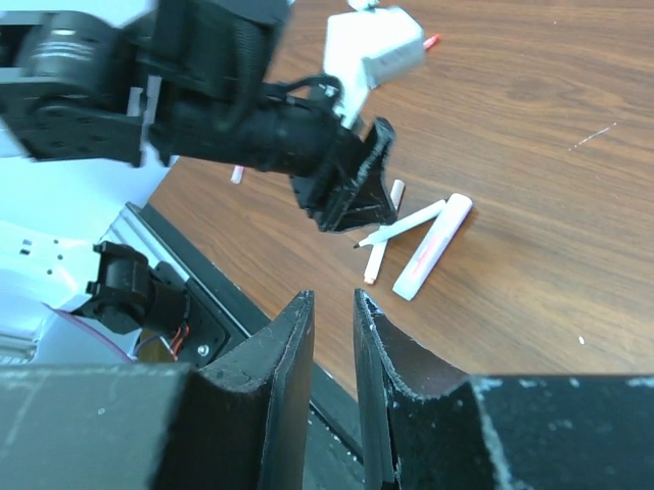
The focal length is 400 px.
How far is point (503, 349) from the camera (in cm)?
34.4
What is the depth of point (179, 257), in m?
0.604
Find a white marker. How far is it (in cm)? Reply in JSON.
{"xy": [446, 225], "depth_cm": 39.4}
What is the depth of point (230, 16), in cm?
19.7
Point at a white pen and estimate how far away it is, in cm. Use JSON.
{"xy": [427, 213], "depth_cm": 42.2}
